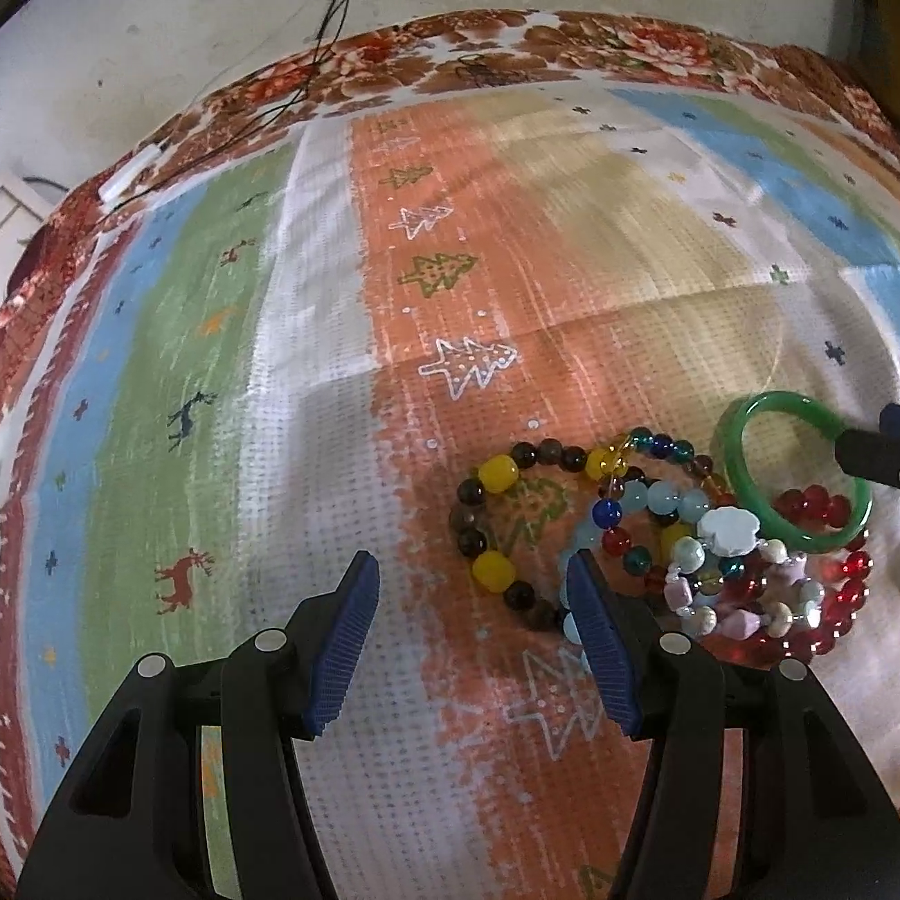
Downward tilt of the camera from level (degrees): 61
